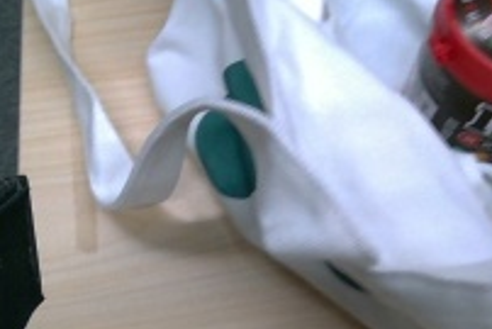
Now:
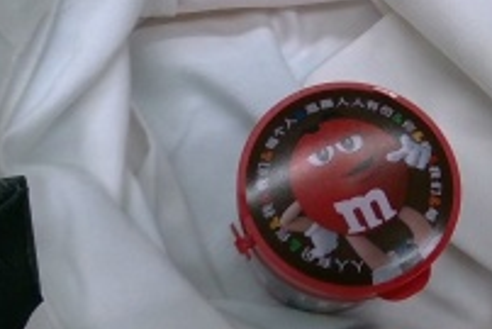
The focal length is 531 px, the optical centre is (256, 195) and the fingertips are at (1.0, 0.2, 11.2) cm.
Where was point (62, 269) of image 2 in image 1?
[278, 61]
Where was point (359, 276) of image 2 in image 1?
out of view
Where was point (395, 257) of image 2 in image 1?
out of view
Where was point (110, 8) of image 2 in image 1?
out of view
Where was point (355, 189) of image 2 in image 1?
out of view
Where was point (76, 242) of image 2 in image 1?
[292, 43]
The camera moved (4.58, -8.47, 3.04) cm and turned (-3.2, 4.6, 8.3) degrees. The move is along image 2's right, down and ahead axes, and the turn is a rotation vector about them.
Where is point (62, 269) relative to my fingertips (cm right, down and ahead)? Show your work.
Match in image 1: (278, 61)
Lens distortion: small
Corrected for the turn = (278, 61) rotated by (3.2, -4.6, -8.3) degrees = (213, 30)
Parallax in y = 30 − 269 = -239 px
Pixels from centre = 30 − 195 = -165 px
Depth = (focal length × move down − pixels from centre × move ahead) / parallax = (531 × (-8.47) − (-165) × 3.04) / (-239) = (-4497.57 − (-501.6)) / (-239) = -3995.97 / (-239) = 16.7 cm
Right of the camera = (x − centre x) × depth / focal length = (62 − 256) × 16.7 / 531 = -6.1 cm
Down from the camera = (y − centre y) × depth / focal length = (269 − 195) × 16.7 / 531 = 2.3 cm
Offset = (right, down, depth) − fingertips = (-6.1, 2.3, 16.7) − (1.0, 0.2, 11.2) = (-7.1, 2.1, 5.5) cm
Between the fingers? no
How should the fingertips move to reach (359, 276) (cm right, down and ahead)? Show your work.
Match in image 1: out of view, so can't triangulate
Estimated depth ≈ 14.5 cm
Right of the camera = (x − centre x) × depth / focal length = (359 − 256) × 14.5 / 531 = 2.8 cm
Down from the camera = (y − centre y) × depth / focal length = (276 − 195) × 14.5 / 531 = 2.2 cm
Offset = (right, down, depth) − fingertips = (2.8, 2.2, 14.5) − (1.0, 0.2, 11.2) = (1.8, 2.0, 3.3) cm
Between the fingers? no
